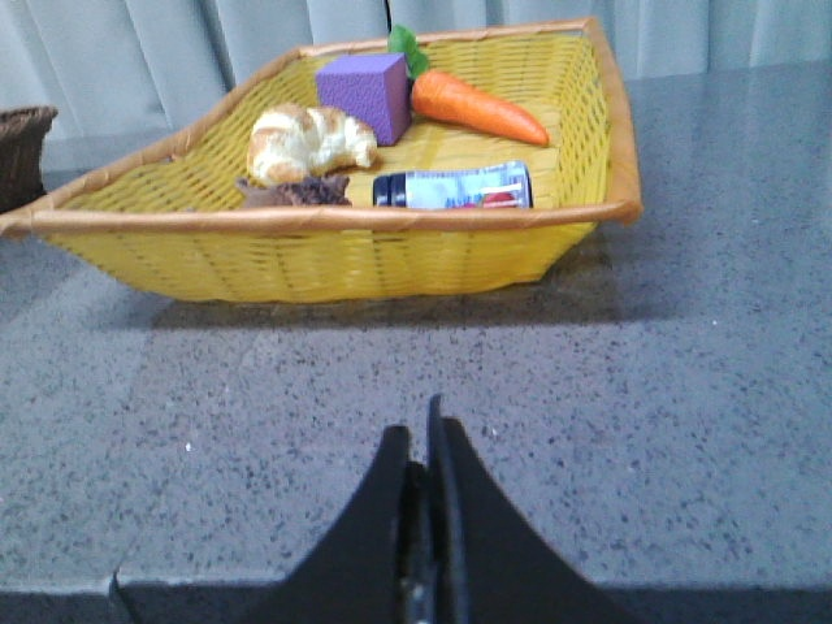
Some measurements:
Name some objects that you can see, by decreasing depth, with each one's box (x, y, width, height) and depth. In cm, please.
- orange carrot: [412, 69, 137, 77]; 53.4 cm
- purple box: [316, 53, 95, 93]; 51.0 cm
- croissant: [247, 103, 130, 83]; 45.8 cm
- dark brown object: [237, 174, 114, 34]; 38.7 cm
- yellow basket: [0, 18, 642, 284]; 28.2 cm

